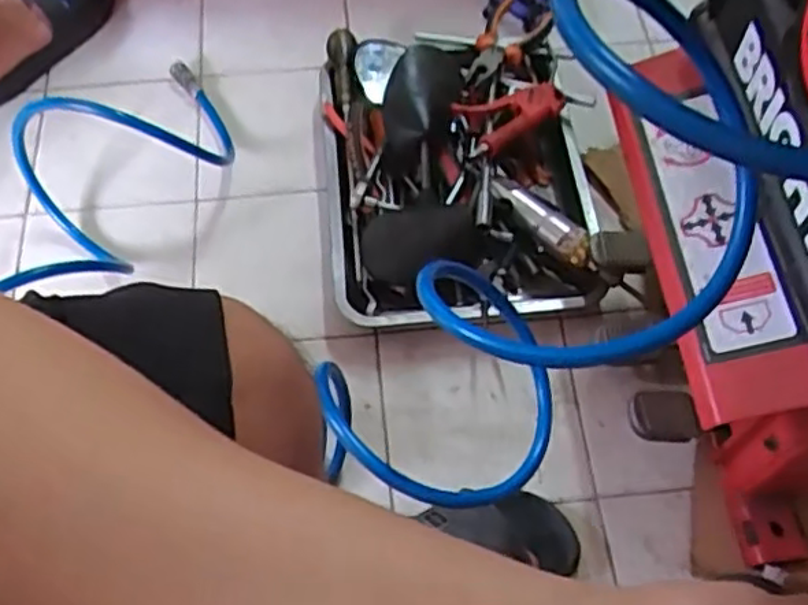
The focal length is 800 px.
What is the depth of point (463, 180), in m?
0.842
